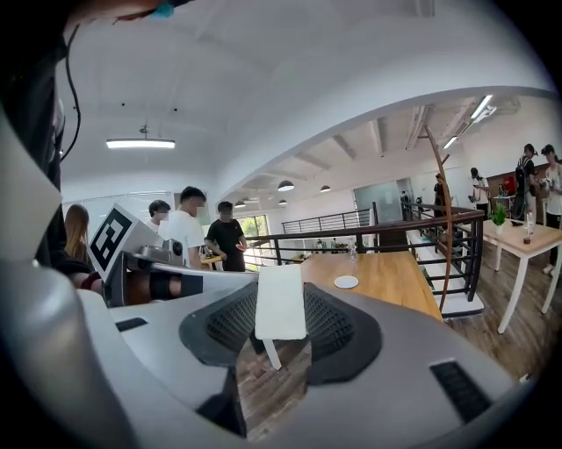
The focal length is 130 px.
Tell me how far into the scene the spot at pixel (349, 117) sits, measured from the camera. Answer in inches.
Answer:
The spot at pixel (349, 117) lies at roughly 42.4 inches from the camera.
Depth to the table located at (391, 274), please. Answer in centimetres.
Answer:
Along the camera's viewing axis, the table located at (391, 274) is 68.0 centimetres out.
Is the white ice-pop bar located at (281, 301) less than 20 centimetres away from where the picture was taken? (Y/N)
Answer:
Y
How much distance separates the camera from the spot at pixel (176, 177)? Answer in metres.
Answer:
From the viewpoint of this photo, the spot at pixel (176, 177) is 2.724 metres away.
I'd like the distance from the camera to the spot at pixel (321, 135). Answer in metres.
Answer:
The spot at pixel (321, 135) is at a depth of 1.376 metres.
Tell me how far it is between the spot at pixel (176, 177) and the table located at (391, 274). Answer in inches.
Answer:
As the crow flies, the spot at pixel (176, 177) to the table located at (391, 274) is 164.7 inches.
